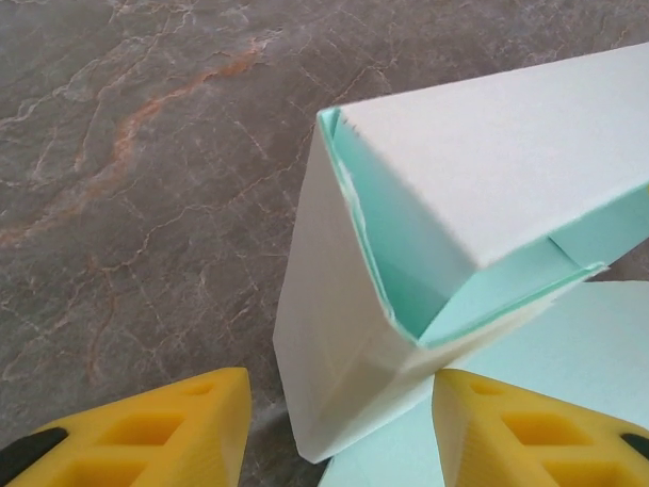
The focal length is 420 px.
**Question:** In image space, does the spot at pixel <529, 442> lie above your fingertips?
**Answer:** no

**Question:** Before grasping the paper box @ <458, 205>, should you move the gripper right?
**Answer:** yes

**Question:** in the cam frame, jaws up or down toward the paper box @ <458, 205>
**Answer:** up

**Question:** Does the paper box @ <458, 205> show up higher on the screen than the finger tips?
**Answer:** yes

